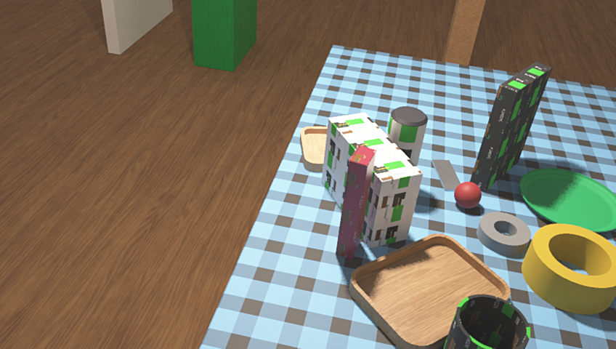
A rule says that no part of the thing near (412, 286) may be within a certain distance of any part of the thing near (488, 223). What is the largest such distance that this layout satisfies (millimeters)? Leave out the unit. 46
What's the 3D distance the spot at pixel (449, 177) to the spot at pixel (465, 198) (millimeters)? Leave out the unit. 85
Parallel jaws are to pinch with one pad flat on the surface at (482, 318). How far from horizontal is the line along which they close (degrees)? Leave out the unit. 1
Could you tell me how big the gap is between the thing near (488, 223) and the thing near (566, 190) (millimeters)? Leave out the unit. 46
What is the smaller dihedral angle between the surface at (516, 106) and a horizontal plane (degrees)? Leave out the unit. 90
